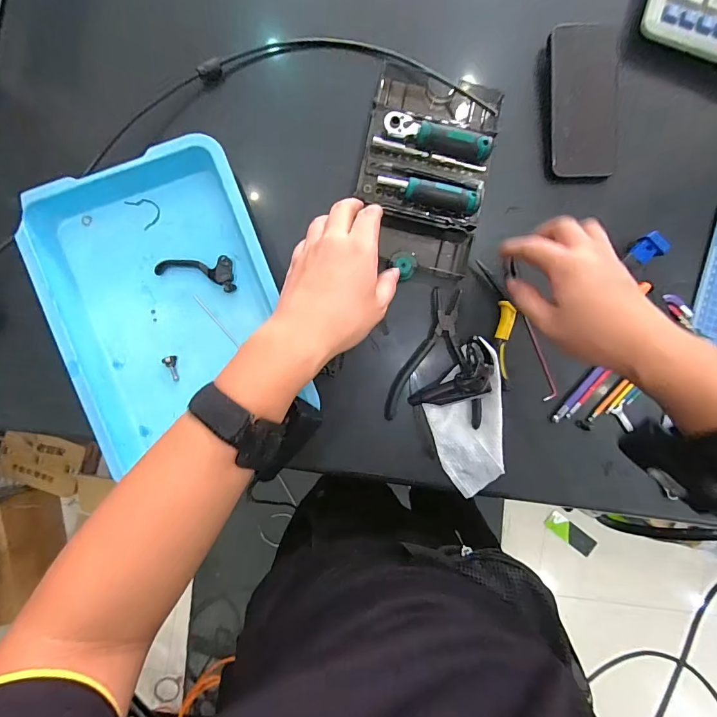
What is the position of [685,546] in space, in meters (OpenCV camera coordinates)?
(0.991, 0.571, 1.191)

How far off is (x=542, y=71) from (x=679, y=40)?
0.150 metres

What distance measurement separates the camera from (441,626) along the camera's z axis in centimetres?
27.9

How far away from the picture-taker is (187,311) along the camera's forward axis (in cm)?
43.5

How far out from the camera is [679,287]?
1.587 feet

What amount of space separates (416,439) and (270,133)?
76.0 cm

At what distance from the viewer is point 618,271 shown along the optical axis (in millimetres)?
295

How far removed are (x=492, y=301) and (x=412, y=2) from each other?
755 millimetres

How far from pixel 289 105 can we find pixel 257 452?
2.713 ft

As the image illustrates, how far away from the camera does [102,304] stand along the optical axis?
43.1 cm

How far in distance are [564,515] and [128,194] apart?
1536mm

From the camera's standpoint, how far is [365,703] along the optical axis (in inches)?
8.60

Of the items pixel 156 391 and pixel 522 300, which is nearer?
pixel 522 300

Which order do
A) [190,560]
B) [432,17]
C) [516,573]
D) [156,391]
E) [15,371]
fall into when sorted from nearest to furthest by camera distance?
1. [190,560]
2. [516,573]
3. [156,391]
4. [15,371]
5. [432,17]

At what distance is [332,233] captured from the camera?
313 mm

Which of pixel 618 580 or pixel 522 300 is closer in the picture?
pixel 522 300

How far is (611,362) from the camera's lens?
27.9cm

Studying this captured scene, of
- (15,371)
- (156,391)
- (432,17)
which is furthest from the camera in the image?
(432,17)

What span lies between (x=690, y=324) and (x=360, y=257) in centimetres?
42.2

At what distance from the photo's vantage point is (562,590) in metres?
1.346

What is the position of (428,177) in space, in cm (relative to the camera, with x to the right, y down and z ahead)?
(7.3, -18.7, 40.6)

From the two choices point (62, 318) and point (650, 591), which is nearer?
point (62, 318)

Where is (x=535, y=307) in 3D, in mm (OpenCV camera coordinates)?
(143, -41, 317)
